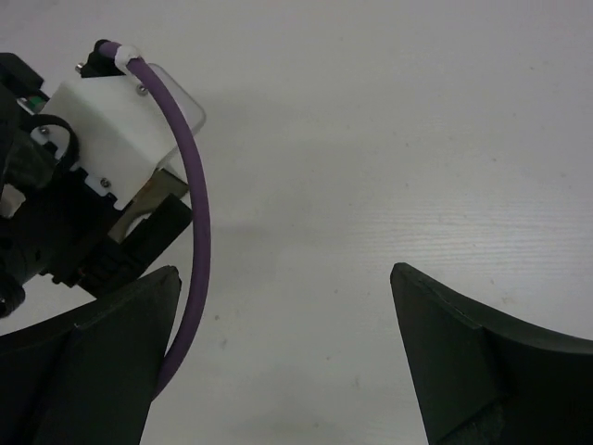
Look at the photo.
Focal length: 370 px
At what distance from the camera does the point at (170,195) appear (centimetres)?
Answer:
24.1 cm or so.
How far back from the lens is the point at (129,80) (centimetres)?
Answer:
Close to 18.4 cm.
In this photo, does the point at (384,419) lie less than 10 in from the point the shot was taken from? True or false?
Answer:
false
